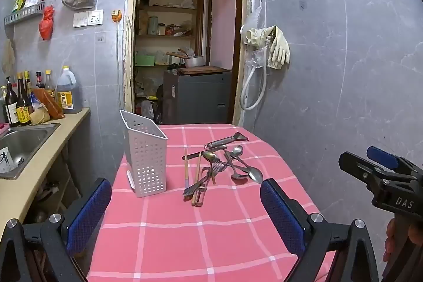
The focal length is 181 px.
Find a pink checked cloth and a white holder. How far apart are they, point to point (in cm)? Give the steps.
Pink checked cloth: at (176, 240), depth ~ 26.1 cm
White holder: at (147, 155), depth ~ 33.1 cm
Gap in the image plane ~ 14.8 cm
Depth gap = 33.1 - 26.1 = 7.0 cm
Total distance = sqrt(gap in the image plane**2 + depth gap**2) = sqrt(14.8**2 + 7.0**2) = 16.4 cm
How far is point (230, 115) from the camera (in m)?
1.257
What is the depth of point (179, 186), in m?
0.408
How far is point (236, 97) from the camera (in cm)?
115.1
